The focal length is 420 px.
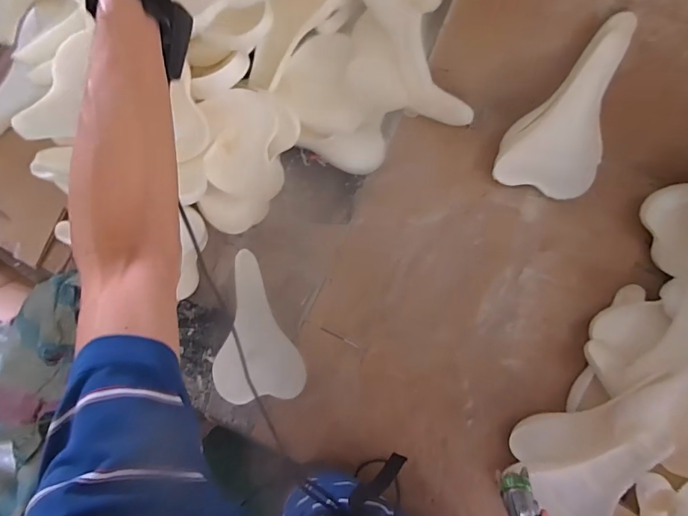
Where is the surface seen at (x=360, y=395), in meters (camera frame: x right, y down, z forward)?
(0.030, 0.247, 0.748)

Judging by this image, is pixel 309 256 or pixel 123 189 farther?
pixel 309 256

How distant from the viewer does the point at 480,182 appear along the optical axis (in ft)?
2.518

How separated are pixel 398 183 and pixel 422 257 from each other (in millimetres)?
144

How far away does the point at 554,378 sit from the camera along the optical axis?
0.708 meters

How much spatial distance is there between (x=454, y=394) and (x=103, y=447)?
0.617 meters

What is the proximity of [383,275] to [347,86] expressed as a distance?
33.1 cm

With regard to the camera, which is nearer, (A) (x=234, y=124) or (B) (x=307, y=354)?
(A) (x=234, y=124)

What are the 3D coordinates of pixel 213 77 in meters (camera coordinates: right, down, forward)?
(-0.181, -0.251, 0.580)

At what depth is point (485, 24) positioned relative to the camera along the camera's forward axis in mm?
683

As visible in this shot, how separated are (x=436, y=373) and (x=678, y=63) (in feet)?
1.995

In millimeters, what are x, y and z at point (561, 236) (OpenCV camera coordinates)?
(392, -38, 751)

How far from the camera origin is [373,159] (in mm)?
760

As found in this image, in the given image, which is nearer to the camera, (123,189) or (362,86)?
(123,189)

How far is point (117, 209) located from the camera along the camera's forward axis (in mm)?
299

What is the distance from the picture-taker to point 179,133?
575mm

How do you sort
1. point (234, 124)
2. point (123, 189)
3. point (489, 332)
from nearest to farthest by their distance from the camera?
point (123, 189)
point (234, 124)
point (489, 332)

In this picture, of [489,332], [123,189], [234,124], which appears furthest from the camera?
[489,332]

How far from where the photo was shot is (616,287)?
71.8 centimetres

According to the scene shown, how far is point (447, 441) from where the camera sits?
28.37 inches

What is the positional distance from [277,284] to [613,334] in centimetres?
57.2

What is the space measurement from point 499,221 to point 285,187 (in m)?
0.398

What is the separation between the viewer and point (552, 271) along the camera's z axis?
2.441 feet
